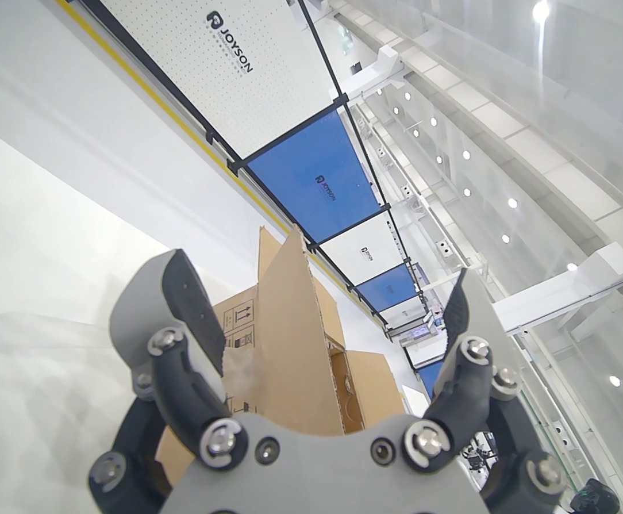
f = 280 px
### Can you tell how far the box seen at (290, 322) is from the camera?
Estimated at 0.8 feet.

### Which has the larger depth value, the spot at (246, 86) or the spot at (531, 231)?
Farther: the spot at (531, 231)

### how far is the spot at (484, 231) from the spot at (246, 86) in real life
The distance is about 28.1 feet.

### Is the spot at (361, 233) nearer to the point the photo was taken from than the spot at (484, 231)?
Yes

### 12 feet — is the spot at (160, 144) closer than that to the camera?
Yes

